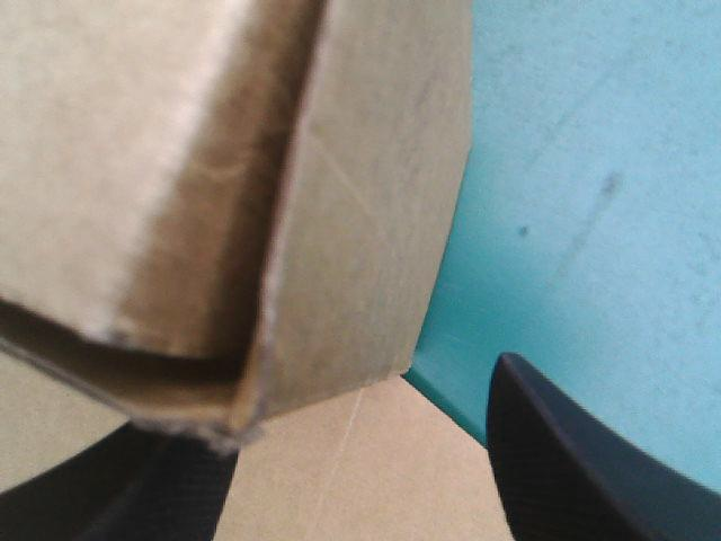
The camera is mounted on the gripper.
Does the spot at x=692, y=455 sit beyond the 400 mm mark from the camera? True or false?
false
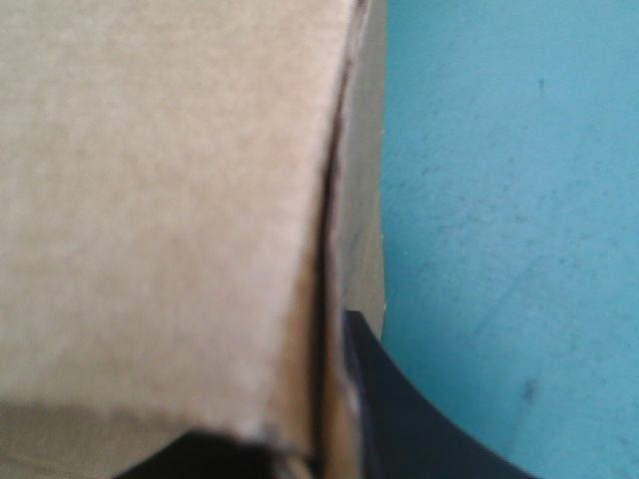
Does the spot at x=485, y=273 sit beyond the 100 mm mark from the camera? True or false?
true
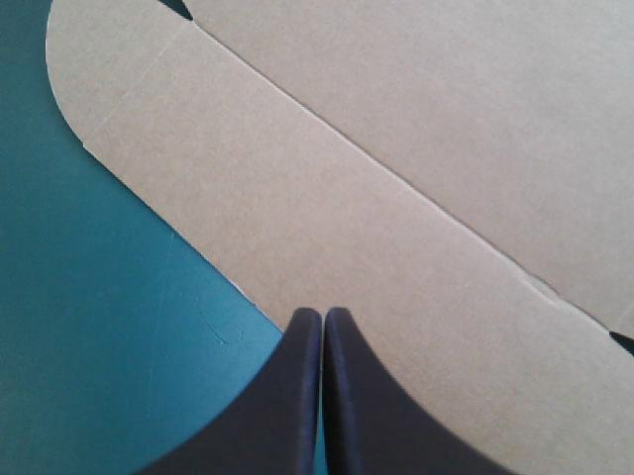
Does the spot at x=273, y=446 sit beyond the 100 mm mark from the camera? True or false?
false
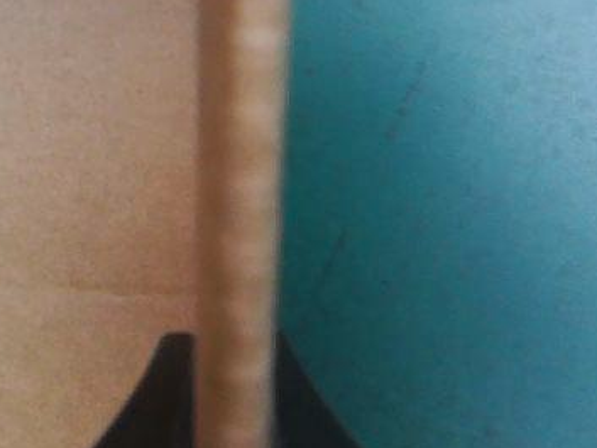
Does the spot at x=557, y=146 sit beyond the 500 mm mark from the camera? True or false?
false
